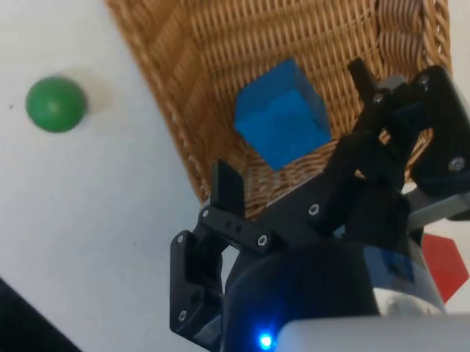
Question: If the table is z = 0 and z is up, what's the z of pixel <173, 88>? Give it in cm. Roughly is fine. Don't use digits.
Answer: Six centimetres

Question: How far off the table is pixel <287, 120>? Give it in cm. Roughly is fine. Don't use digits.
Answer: Seven centimetres

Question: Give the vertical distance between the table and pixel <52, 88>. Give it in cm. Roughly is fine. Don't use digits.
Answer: Three centimetres

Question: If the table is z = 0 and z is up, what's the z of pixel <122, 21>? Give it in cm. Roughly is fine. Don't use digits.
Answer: Seven centimetres

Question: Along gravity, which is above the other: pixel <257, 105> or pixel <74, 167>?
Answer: Pixel <257, 105>

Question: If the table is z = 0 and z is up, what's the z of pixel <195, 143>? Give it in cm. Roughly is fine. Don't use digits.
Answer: Six centimetres

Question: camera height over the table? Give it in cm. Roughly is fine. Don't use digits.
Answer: Thirty-three centimetres

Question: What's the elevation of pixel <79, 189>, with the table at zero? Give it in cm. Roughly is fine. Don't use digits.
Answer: Zero centimetres

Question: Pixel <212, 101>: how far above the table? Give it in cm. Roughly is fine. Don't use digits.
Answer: Two centimetres

